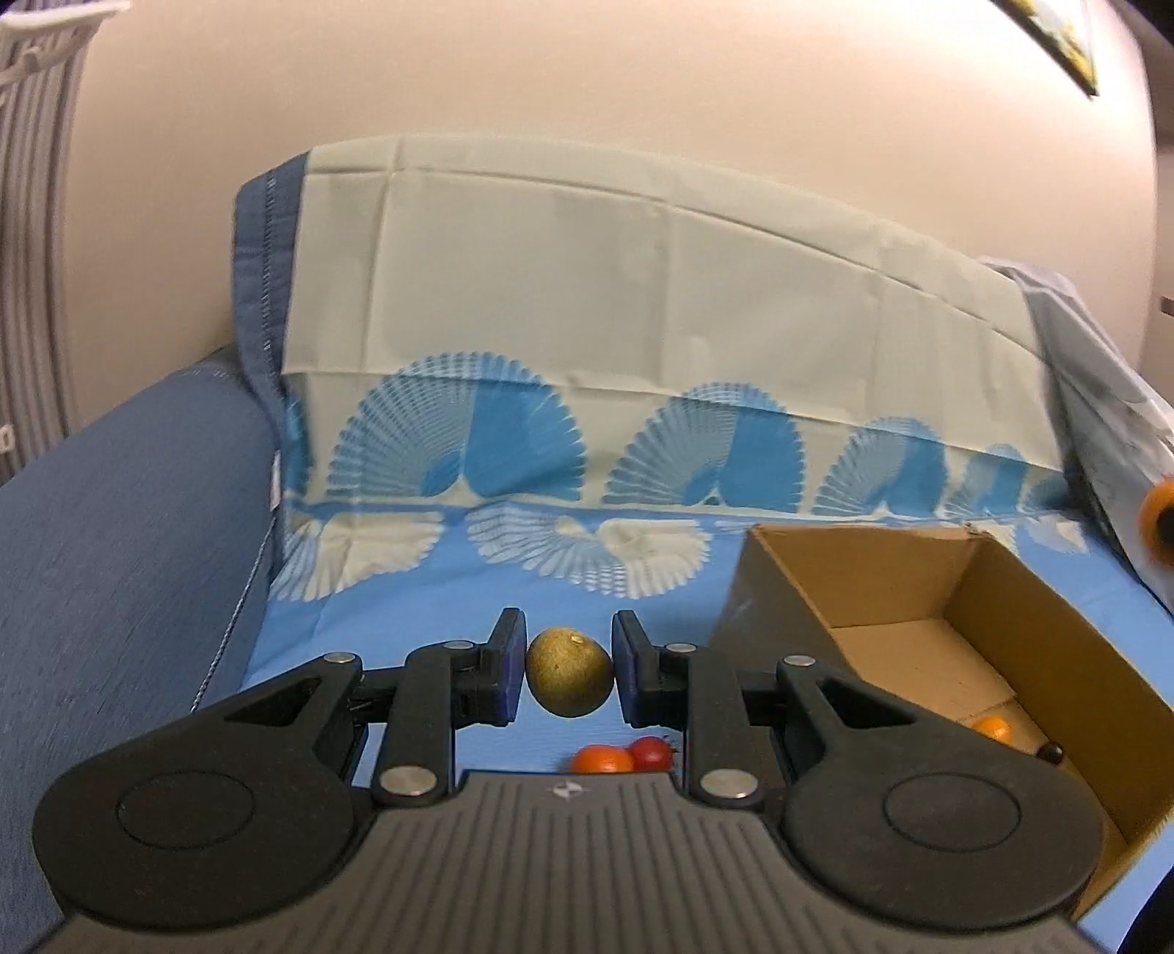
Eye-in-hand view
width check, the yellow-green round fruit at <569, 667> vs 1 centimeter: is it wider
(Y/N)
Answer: Y.
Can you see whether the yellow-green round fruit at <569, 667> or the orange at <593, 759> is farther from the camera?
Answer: orange
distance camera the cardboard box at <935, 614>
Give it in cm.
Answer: 45.4
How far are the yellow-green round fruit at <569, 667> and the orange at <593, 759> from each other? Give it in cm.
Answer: 21.1
